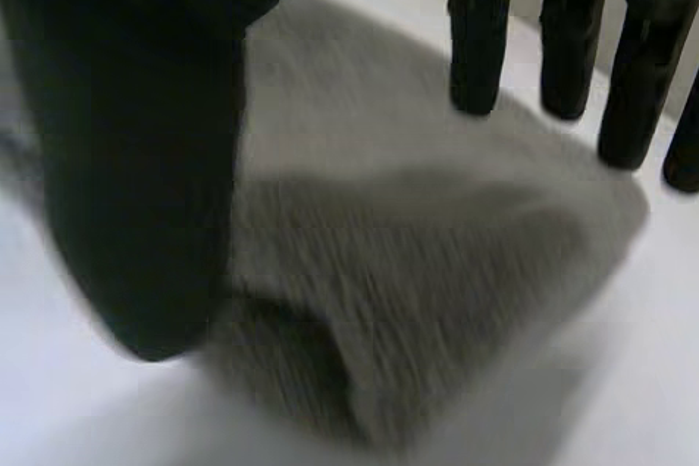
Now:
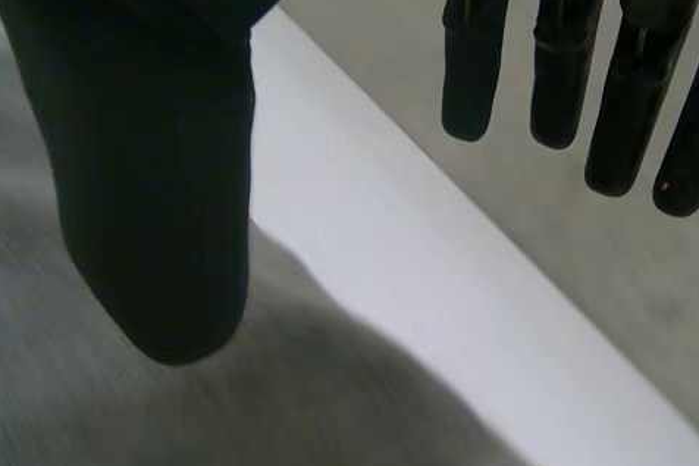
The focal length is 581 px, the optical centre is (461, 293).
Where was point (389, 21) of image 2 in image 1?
out of view
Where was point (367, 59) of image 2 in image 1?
out of view
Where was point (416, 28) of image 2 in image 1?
out of view
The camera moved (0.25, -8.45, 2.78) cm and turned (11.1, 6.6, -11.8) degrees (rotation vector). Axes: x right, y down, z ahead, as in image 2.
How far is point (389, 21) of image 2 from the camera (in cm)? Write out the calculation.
Match in image 1: out of view, so can't triangulate
Depth ≈ 75.6 cm
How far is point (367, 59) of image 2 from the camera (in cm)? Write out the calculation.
Match in image 1: out of view, so can't triangulate
Depth ≈ 77.5 cm
